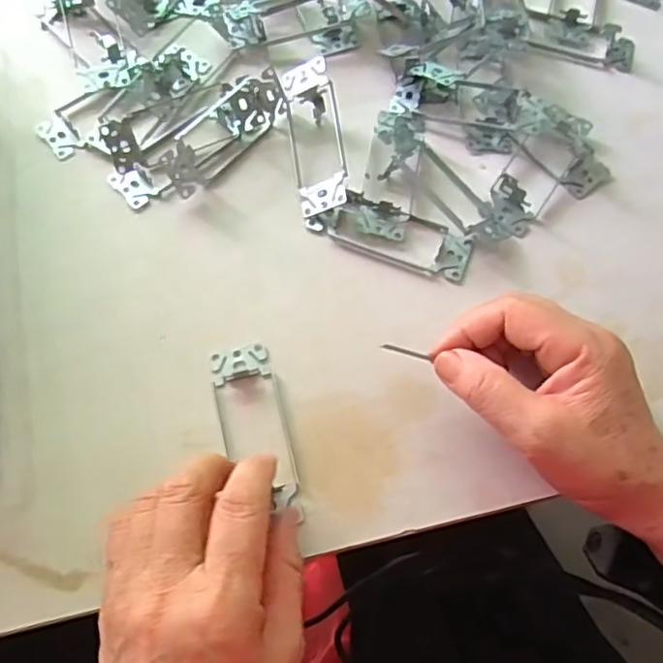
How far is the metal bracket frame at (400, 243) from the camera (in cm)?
39.1
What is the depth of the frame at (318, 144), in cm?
40.7
